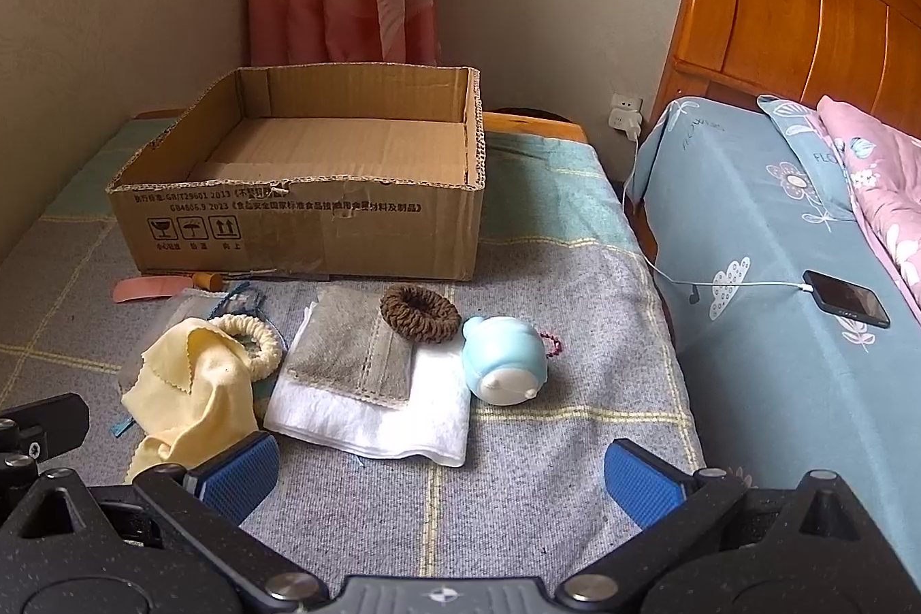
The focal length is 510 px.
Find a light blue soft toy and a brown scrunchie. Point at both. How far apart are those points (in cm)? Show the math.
Light blue soft toy: at (503, 357), depth ≈ 25.5 cm
Brown scrunchie: at (412, 311), depth ≈ 28.9 cm
Offset in the image plane ≈ 5.3 cm
Depth offset = 28.9 - 25.5 = 3.4 cm
Straight-line distance = √(offset in the image plane² + depth offset²) = √(5.3² + 3.4²) = 6.3 cm
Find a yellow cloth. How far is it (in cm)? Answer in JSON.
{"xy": [189, 397], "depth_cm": 24.7}
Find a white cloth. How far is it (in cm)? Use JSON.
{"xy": [431, 425], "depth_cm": 25.8}
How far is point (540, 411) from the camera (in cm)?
28.0
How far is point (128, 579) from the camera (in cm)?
5.1
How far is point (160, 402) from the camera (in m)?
0.247
